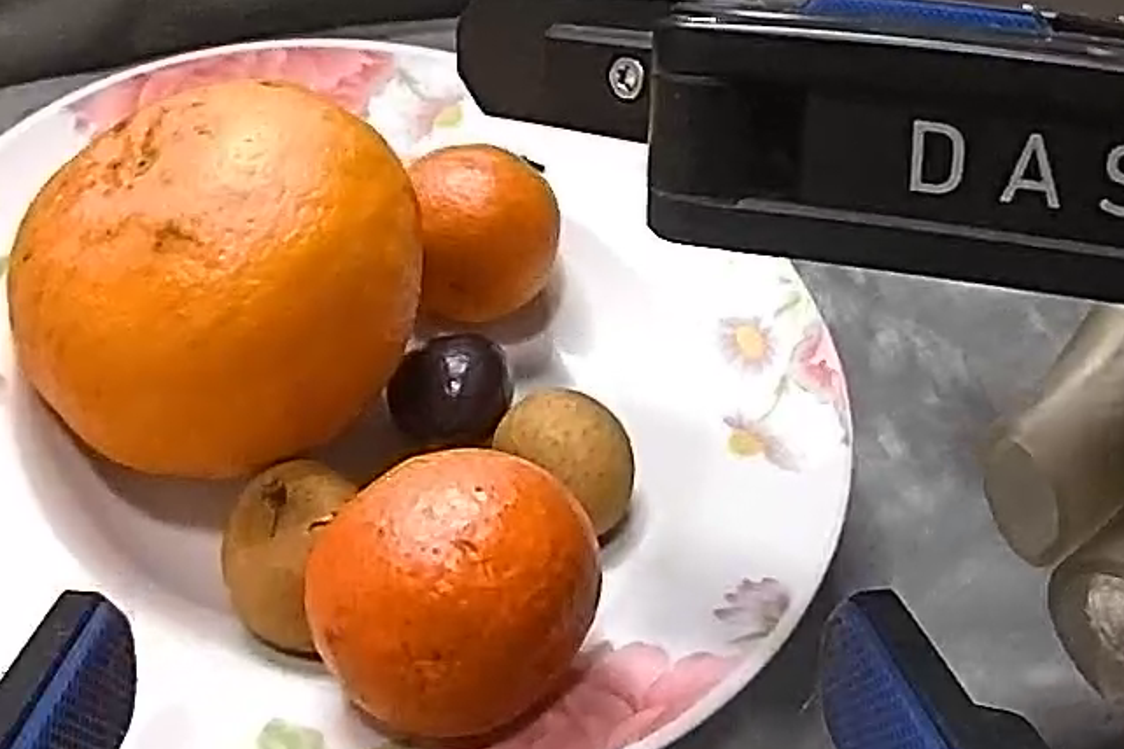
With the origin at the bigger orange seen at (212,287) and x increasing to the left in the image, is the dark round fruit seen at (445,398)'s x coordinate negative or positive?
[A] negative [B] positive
[A]
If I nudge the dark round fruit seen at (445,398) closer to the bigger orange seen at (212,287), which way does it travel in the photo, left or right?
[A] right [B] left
[B]
